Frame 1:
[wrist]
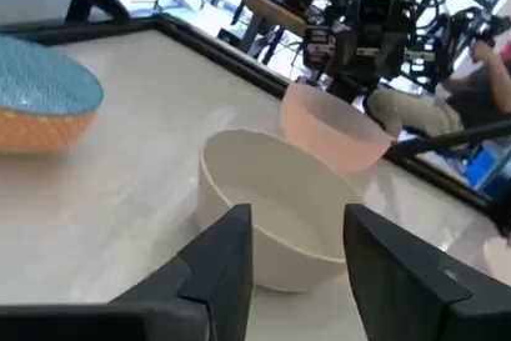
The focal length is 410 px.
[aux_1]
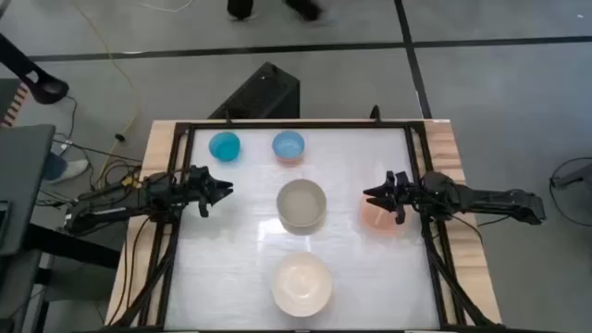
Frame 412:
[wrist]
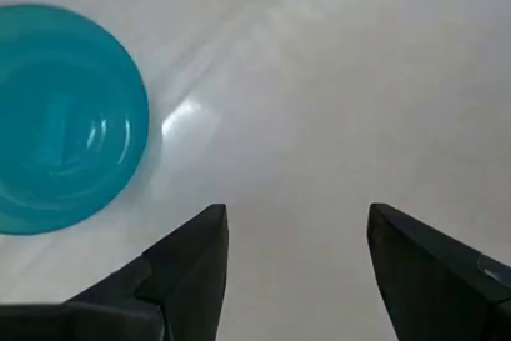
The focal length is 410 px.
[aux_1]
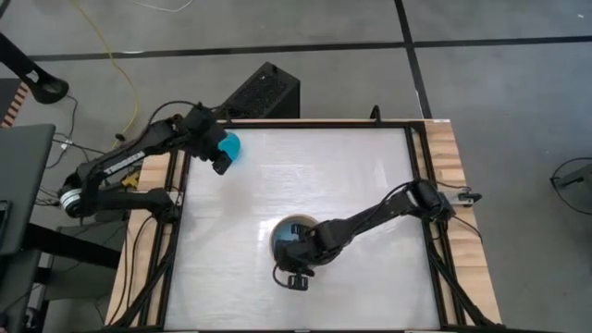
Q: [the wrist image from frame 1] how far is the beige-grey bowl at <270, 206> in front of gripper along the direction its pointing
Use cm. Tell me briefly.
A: About 28.2cm, forward only.
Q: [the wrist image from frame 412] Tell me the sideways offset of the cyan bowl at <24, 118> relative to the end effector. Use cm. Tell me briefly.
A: Estimate: 14.6cm to the left.
